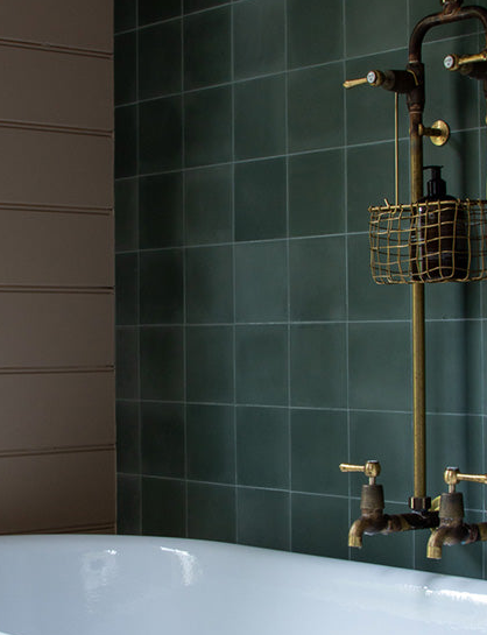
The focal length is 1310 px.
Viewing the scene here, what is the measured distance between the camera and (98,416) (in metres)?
2.99

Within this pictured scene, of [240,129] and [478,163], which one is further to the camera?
[240,129]

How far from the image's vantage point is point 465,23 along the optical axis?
88.3 inches

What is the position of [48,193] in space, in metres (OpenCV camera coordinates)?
(-0.44, -0.28, 2.91)

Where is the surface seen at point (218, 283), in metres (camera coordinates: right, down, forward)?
(-0.05, -0.07, 2.77)

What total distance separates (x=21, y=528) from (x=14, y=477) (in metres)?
0.12

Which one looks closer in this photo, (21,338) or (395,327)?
(395,327)

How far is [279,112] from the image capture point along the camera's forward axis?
2.61m

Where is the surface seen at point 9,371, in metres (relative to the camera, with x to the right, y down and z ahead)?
(-0.51, 0.12, 2.84)

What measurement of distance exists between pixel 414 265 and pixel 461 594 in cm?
52

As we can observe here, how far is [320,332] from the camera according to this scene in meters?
2.52

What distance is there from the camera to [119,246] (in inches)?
119

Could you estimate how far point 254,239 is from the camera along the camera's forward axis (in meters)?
2.67

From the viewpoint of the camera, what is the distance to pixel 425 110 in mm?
2314

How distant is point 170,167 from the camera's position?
2.88 meters

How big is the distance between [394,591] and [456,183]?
0.69 metres

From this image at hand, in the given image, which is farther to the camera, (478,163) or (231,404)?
(231,404)

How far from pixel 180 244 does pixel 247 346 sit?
31cm

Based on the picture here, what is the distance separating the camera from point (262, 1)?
265 cm

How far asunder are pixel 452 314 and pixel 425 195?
0.22m

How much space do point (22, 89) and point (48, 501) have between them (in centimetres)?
92
